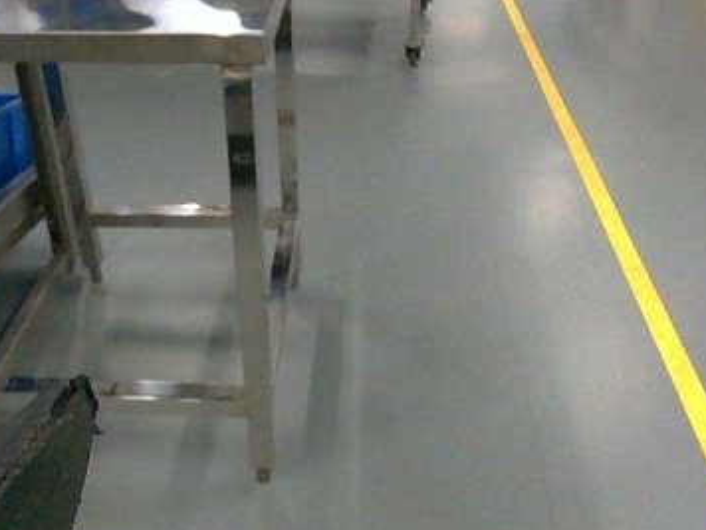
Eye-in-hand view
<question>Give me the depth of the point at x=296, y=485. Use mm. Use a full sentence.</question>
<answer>The range from the camera to the point at x=296, y=485 is 1369 mm.</answer>
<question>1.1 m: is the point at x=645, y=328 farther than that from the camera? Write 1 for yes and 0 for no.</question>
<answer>1</answer>
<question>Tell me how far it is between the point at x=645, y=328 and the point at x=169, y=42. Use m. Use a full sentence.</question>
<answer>As the crow flies, the point at x=645, y=328 to the point at x=169, y=42 is 1.246 m.</answer>
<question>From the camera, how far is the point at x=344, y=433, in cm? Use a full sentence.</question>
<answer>Seen from the camera, the point at x=344, y=433 lies at a depth of 147.1 cm.</answer>
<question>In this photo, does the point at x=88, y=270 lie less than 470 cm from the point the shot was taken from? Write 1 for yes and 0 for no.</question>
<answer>1</answer>
